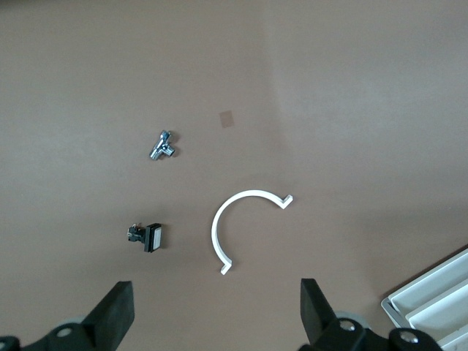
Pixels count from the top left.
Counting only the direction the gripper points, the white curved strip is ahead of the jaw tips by 360 millimeters.
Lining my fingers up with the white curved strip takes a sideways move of 96 millimeters right.
